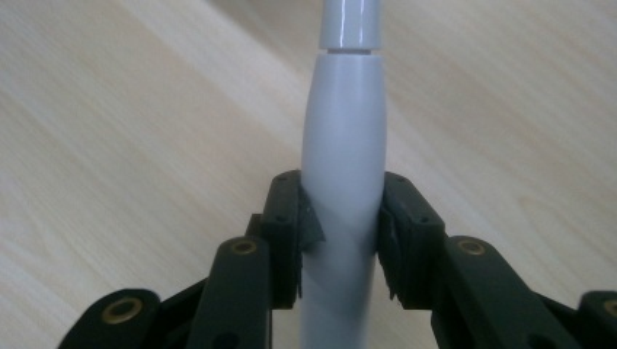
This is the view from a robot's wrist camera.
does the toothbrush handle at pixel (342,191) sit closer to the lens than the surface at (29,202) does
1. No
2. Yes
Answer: 2. Yes
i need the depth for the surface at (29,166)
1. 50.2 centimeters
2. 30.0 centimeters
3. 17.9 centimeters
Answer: 3. 17.9 centimeters
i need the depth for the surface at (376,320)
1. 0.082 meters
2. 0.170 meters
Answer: 2. 0.170 meters
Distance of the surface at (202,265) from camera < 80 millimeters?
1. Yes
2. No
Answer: 2. No
